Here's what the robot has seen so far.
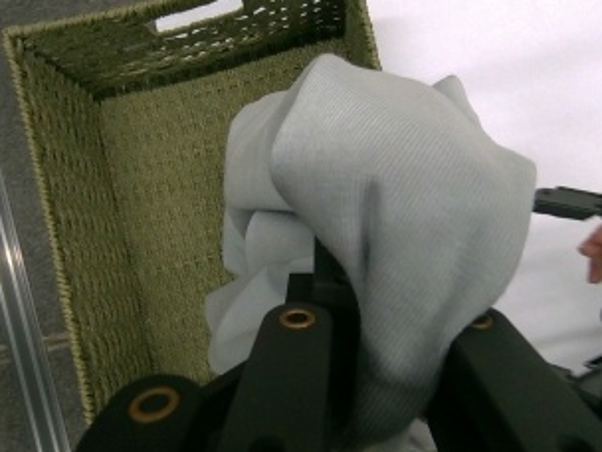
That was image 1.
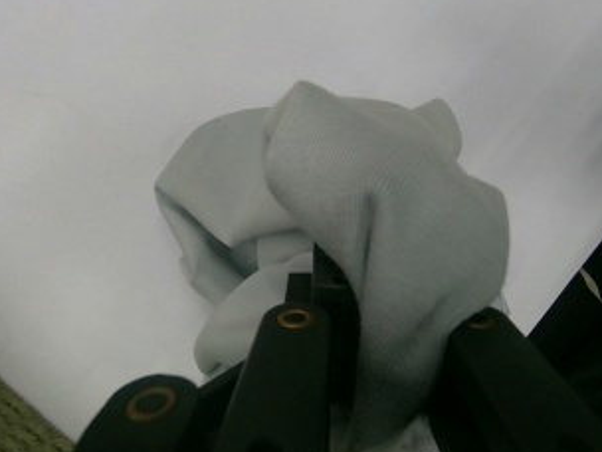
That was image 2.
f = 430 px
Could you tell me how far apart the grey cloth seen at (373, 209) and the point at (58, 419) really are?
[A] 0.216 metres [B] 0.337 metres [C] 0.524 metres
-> B
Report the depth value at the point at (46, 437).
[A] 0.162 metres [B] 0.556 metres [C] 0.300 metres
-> C
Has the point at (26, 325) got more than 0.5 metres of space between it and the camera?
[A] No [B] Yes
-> A
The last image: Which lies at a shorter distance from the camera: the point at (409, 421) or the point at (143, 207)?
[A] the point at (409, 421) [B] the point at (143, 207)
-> A
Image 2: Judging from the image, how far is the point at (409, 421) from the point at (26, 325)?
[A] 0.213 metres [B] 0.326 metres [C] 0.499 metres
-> B
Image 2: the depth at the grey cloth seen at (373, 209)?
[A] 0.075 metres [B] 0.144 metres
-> A
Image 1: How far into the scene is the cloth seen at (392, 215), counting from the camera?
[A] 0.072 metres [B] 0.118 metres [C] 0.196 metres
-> A
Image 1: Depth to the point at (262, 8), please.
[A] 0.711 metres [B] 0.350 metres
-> B
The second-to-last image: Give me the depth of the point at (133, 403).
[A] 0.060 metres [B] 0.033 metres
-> A
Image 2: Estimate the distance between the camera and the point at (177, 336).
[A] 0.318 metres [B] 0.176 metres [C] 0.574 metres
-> A
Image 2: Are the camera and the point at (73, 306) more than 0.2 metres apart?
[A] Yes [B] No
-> A
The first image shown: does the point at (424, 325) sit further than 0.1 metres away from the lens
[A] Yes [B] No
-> B
